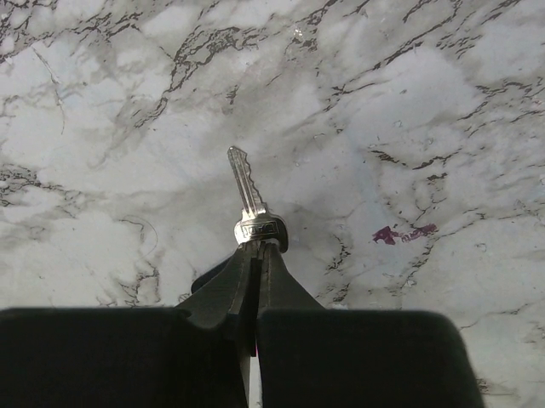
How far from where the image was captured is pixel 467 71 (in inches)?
4.32

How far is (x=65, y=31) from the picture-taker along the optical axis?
136 millimetres

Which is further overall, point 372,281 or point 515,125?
point 372,281

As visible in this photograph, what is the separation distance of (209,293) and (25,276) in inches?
7.43

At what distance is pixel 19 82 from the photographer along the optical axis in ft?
0.50

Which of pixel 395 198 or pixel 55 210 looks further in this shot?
pixel 55 210

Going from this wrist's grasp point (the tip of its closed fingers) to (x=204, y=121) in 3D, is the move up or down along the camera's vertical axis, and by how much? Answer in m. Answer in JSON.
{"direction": "up", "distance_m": 0.055}

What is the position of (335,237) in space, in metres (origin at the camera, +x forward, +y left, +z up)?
(0.147, -0.027, -0.013)

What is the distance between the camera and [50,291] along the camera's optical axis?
8.28 inches

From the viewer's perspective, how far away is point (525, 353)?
150 millimetres

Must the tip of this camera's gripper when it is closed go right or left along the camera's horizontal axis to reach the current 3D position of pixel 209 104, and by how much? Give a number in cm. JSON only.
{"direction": "left", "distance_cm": 2.0}

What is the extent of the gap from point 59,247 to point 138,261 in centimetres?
5.2

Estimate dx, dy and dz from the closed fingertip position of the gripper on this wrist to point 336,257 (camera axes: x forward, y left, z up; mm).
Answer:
(2, -35, -3)

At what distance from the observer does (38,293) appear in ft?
0.70

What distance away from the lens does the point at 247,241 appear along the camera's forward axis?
0.14m

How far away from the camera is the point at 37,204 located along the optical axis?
0.18 meters

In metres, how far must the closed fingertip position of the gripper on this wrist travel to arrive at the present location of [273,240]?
0.007

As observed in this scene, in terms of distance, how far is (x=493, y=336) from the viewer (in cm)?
15.0

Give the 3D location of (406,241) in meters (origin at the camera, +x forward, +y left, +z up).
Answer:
(0.141, -0.055, -0.014)

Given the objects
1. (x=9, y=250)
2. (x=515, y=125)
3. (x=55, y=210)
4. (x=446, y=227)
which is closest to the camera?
(x=515, y=125)

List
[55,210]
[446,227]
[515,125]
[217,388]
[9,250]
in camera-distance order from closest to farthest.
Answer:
[217,388]
[515,125]
[446,227]
[55,210]
[9,250]

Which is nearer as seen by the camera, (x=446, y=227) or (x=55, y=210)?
(x=446, y=227)

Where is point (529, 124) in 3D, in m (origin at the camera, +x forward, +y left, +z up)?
(0.112, -0.086, 0.028)

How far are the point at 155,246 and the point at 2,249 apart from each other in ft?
0.36

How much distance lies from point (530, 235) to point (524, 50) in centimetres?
6.8

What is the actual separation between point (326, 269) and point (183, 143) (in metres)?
0.09

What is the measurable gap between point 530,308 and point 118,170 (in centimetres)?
19.4
